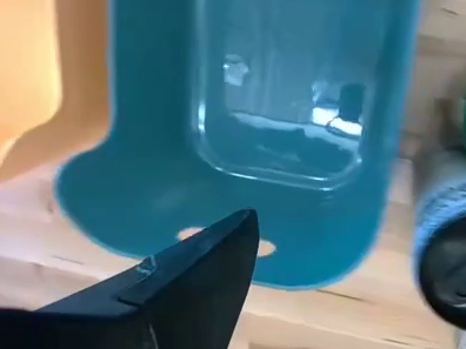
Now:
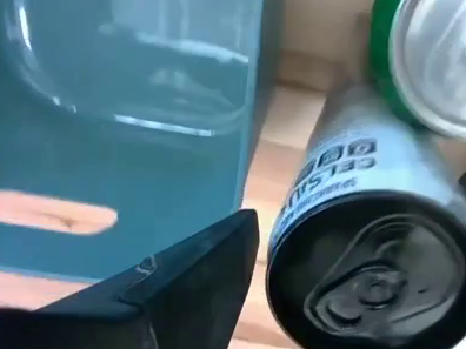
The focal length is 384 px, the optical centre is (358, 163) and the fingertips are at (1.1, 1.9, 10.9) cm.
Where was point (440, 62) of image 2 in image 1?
out of view
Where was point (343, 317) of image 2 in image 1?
[464, 292]
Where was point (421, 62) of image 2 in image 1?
out of view
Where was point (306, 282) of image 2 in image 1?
[439, 269]
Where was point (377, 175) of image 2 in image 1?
out of view
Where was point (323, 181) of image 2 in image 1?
[448, 205]
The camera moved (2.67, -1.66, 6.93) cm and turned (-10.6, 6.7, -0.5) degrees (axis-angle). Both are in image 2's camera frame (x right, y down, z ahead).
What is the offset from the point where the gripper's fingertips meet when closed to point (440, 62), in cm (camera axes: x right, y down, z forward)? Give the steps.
Match in image 1: out of view, so can't triangulate
Estimated depth ≈ 10.5 cm
Right of the camera = (x − centre x) × depth ÷ focal length = (440 − 358) × 10.5 ÷ 384 = 2.2 cm
Down from the camera = (y − centre y) × depth ÷ focal length = (62 − 163) × 10.5 ÷ 384 = -2.8 cm
From the fingertips = (right, down, depth) − fingertips = (2.2, -2.8, 10.5) − (1.1, 1.9, 10.9) = (1.1, -4.7, -0.4) cm
Would closing now pinch that exact spot? no
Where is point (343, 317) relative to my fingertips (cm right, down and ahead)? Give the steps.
Match in image 1: (464, 292)
Lens distortion: small
With the camera's turn undone = (464, 292) rotated by (10.6, -6.7, 0.5) degrees = (413, 215)
Disparity in y = 215 − 317 = -102 px
Pixels from centre = 215 − 163 = 52 px
Depth = (focal length × move down − pixels from centre × move ahead) ÷ disparity = (384 × (-1.66) − 52 × 6.93) ÷ (-102) = (-637.44 − 360.36) ÷ (-102) = -997.8 ÷ (-102) = 9.8 cm
Right of the camera = (x − centre x) × depth ÷ focal length = (343 − 358) × 9.8 ÷ 384 = -0.4 cm
Down from the camera = (y − centre y) × depth ÷ focal length = (317 − 163) × 9.8 ÷ 384 = 3.9 cm
From the fingertips = (right, down, depth) − fingertips = (-0.4, 3.9, 9.8) − (1.1, 1.9, 10.9) = (-1.5, 2.0, -1.1) cm
Would closing now pinch that exact spot? maybe
